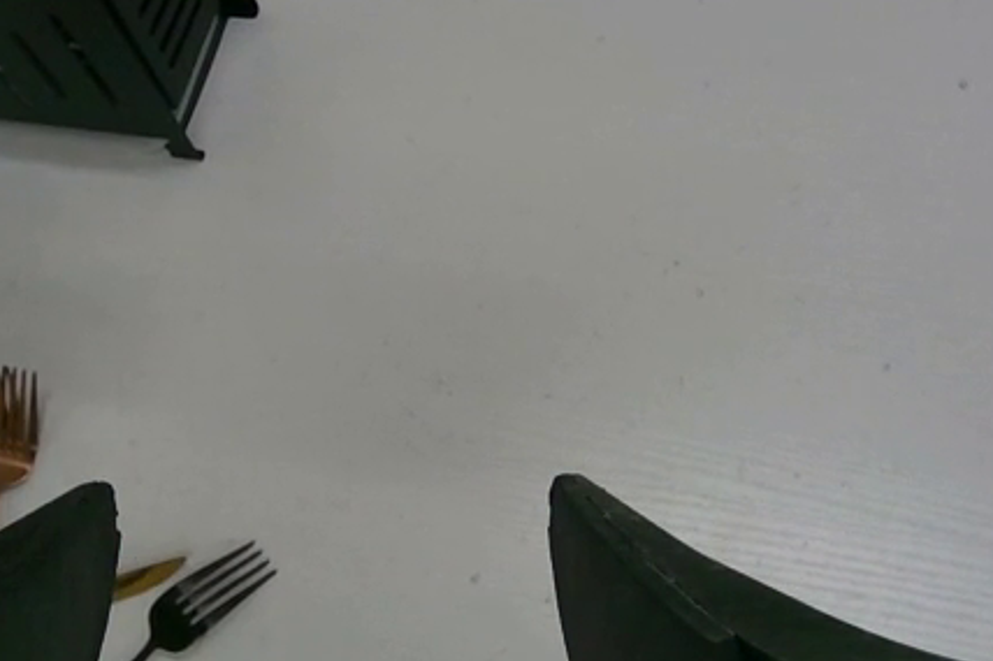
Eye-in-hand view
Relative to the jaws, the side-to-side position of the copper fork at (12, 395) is 179 millimetres to the left.
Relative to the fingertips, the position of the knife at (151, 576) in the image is lower.
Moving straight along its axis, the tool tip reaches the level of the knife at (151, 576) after 127 millimetres.
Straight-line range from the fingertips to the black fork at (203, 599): 284 millimetres.
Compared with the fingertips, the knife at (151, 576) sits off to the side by 95 millimetres to the left.
